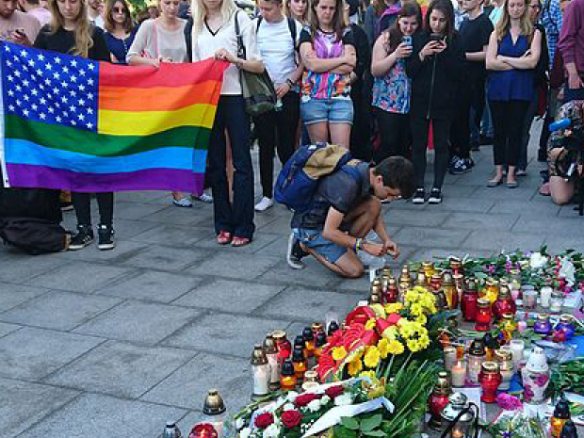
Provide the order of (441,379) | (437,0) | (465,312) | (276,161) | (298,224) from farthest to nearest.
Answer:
(276,161)
(437,0)
(298,224)
(465,312)
(441,379)

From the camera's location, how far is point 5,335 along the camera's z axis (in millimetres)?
4819

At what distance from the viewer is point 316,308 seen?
16.8 ft

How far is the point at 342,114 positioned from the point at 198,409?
13.3 feet

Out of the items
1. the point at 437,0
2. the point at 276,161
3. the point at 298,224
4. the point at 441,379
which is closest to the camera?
the point at 441,379

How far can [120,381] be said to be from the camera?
13.6 ft

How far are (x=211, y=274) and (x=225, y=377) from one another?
6.00 feet

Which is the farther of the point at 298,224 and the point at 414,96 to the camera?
the point at 414,96

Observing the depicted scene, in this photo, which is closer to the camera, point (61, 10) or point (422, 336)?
point (422, 336)

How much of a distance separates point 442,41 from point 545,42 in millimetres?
1480

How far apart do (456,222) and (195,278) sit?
2630 millimetres

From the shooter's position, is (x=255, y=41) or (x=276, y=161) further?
(x=276, y=161)

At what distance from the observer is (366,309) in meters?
4.09

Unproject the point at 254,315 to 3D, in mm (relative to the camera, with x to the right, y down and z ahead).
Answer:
(-243, 636, 5025)

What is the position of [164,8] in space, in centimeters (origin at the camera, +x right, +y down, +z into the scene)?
(-121, -200, 720)

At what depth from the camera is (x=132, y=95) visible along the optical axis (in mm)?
6513

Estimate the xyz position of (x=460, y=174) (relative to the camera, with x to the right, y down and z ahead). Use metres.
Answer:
(2.03, -0.53, 9.02)

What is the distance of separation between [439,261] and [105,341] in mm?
2638

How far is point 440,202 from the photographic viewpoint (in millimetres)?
7778

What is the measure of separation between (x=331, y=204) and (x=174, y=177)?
1.81m

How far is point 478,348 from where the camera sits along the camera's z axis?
3.91 meters

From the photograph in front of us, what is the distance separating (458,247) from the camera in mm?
6312

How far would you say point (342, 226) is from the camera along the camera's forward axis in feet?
19.0
